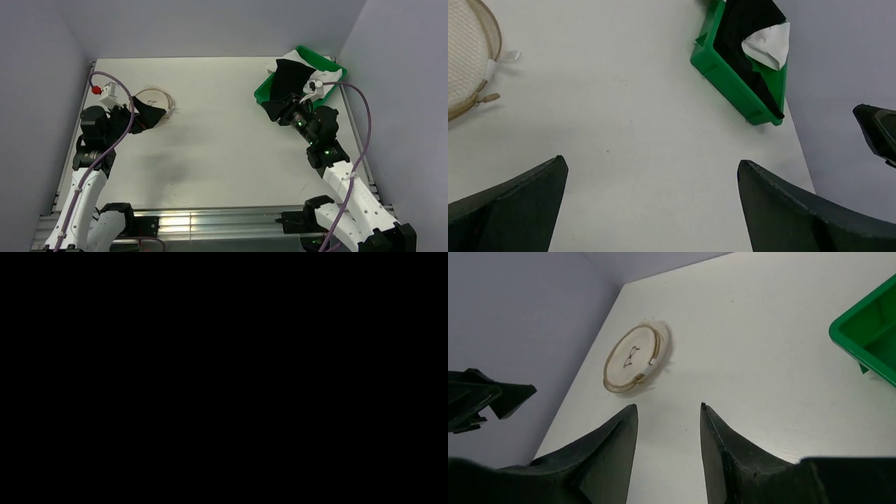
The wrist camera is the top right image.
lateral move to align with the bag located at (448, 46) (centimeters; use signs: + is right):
-20.0
